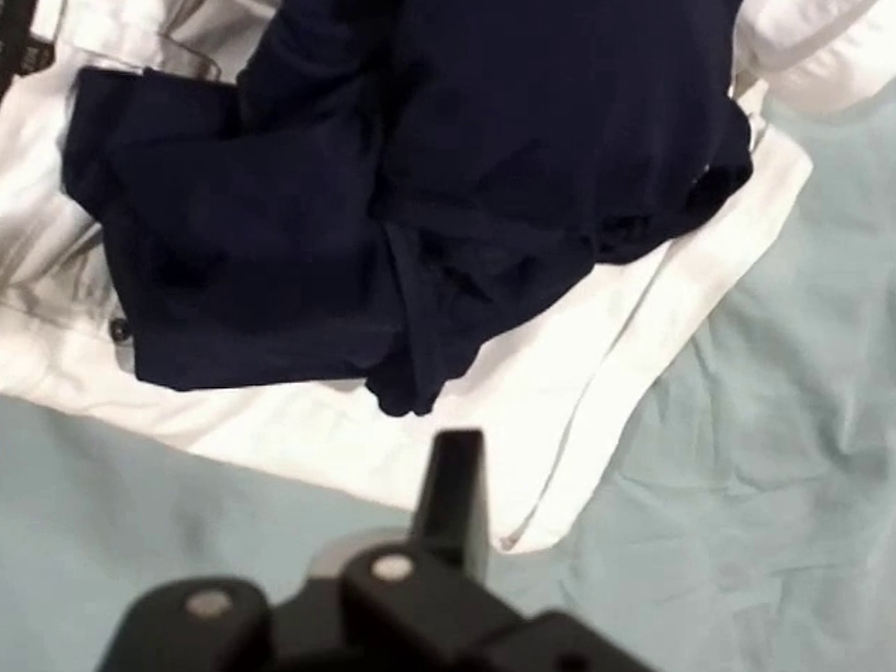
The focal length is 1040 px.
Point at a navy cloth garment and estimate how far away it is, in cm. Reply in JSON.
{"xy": [475, 135], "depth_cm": 32.8}
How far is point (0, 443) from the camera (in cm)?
47.8
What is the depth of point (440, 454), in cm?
14.5
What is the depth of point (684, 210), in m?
0.41
